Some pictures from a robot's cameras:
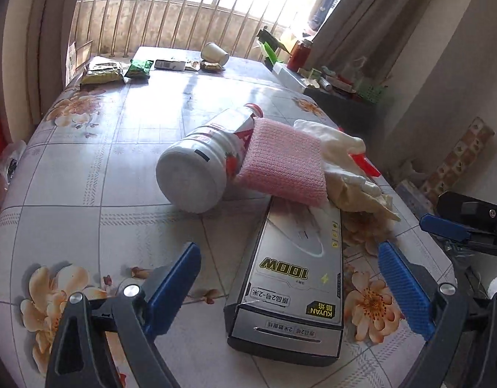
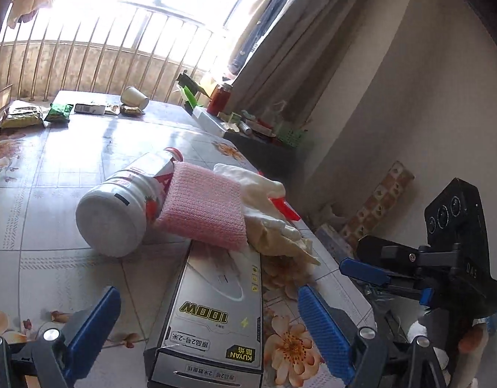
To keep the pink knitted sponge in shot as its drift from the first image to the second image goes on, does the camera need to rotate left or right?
left
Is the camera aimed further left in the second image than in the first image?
no
